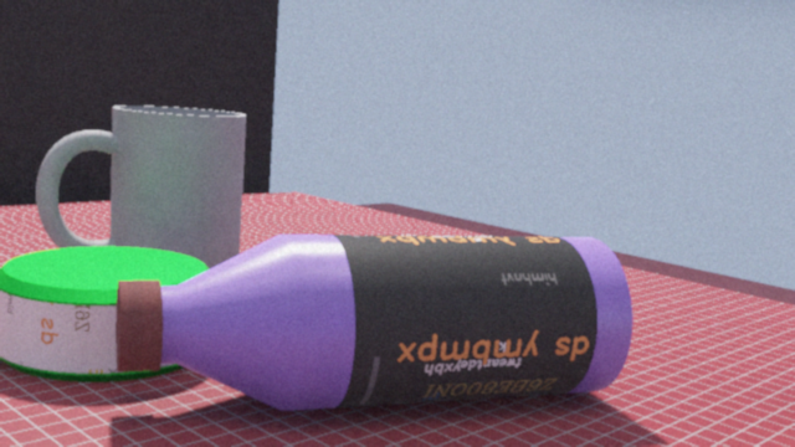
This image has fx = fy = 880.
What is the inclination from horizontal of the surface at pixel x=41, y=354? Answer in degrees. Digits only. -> 90
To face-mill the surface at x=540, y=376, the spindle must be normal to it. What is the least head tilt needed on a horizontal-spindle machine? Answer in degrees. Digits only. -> 31
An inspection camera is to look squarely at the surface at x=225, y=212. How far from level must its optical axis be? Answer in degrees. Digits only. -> 0
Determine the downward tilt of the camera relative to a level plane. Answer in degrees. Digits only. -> 9
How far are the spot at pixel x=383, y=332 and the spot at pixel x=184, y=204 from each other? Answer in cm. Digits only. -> 17.6
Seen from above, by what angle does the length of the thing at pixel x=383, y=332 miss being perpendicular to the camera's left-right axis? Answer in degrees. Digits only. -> 69
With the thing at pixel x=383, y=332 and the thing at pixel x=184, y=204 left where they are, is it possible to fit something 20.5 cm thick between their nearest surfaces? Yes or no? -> no
